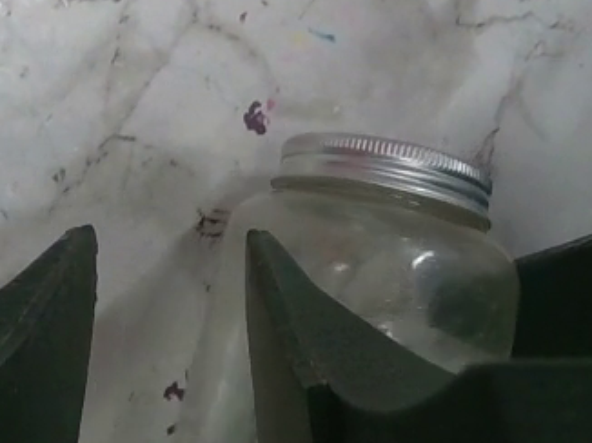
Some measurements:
The camera is separated from the spot at pixel (x=124, y=398) by 19 cm.
The spot at pixel (x=13, y=235) and the spot at pixel (x=124, y=398) are 5 cm apart.
The spot at pixel (x=13, y=235) is at a depth of 17 cm.
